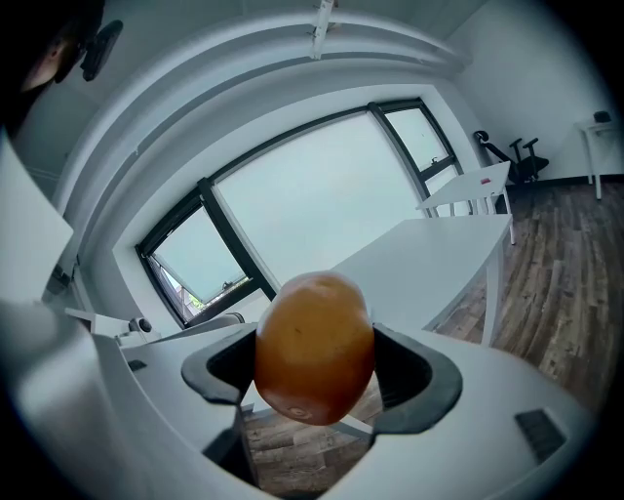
Does the point at column 376, row 264 or the food at column 315, row 347 sit farther from the camera? -> The point at column 376, row 264.
please estimate depth for the point at column 342, row 368 -> The camera is 0.066 m from the point at column 342, row 368.
Need depth of the point at column 196, row 252 from the camera. -> I'd estimate 1.026 m.
distance from camera to the point at column 392, row 230? -> I'd say 0.792 m.
Okay, the point at column 356, row 349 versus the point at column 411, row 163: which one's closer to the camera? -> the point at column 356, row 349
Distance of the food at column 315, row 347 relative to the point at column 411, row 163? -> Around 1.560 m, point to point.
how far away is the point at column 308, row 248 from the camera in this shot -> The camera is 1.110 m from the point at column 308, row 248.
Estimate the true distance between the point at column 376, row 264 and the point at column 342, row 368. -> Straight line: 0.555 m.
